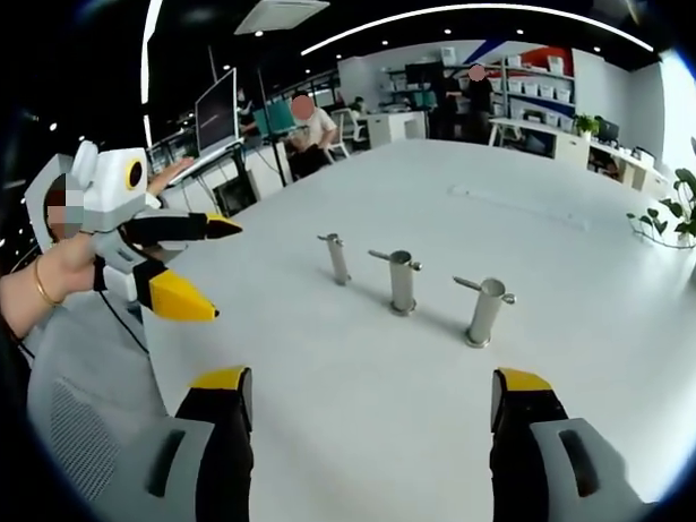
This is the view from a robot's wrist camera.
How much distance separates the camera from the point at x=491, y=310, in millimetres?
153

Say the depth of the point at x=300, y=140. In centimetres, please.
211.4

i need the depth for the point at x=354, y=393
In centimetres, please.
17.2

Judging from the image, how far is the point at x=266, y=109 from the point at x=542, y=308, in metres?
1.952

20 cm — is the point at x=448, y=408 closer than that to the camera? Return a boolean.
True

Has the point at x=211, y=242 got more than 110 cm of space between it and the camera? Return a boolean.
False

